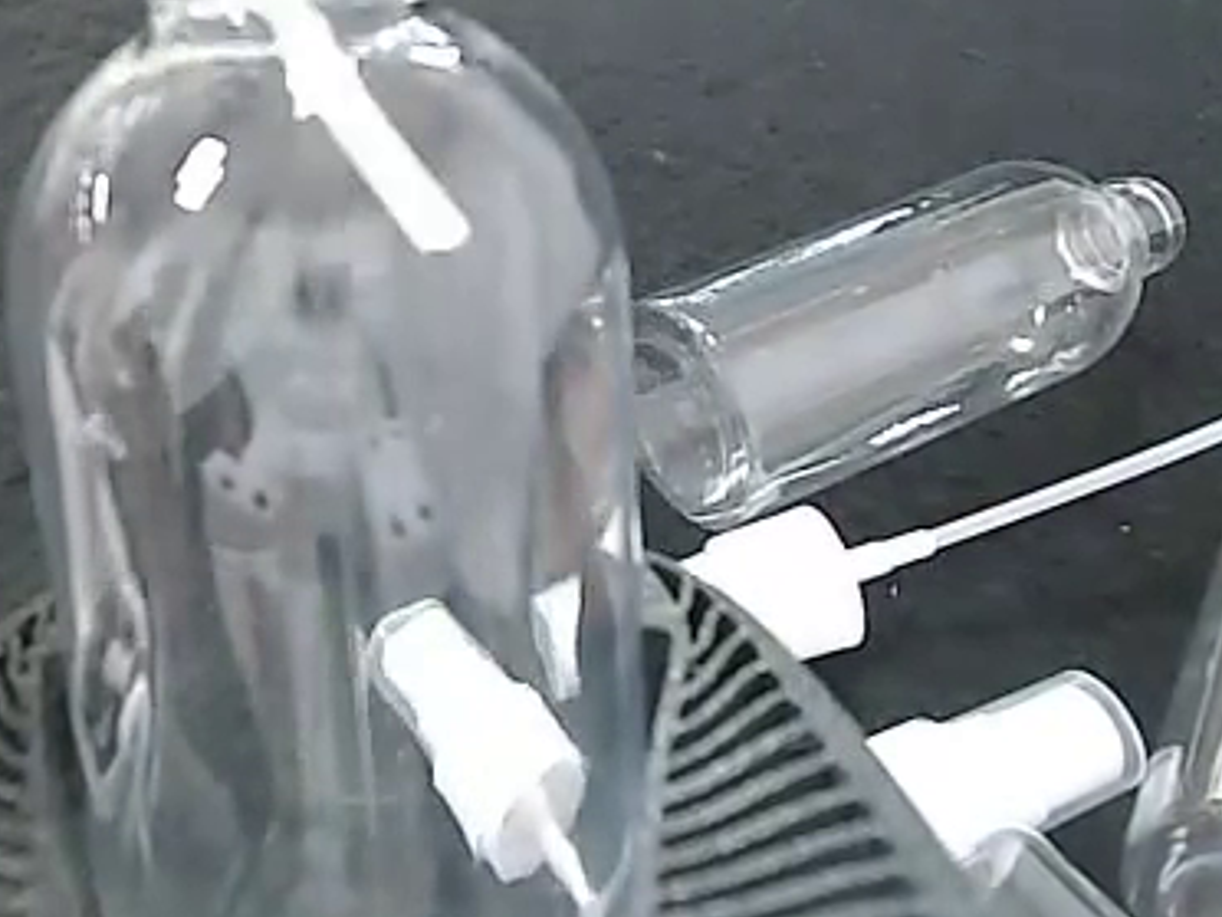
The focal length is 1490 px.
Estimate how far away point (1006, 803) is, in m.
0.210
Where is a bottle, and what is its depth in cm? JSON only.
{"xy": [872, 336], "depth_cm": 25.0}
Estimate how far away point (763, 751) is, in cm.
13.0
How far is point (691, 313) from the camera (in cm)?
24.2
